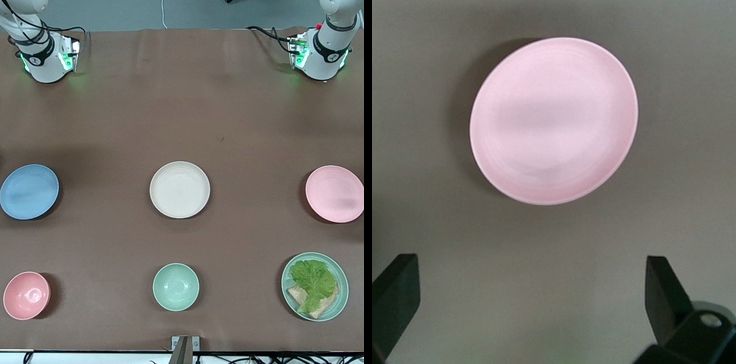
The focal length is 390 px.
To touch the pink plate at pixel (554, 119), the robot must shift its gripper 0.3 inches right, 2.1 inches up and 11.8 inches forward.
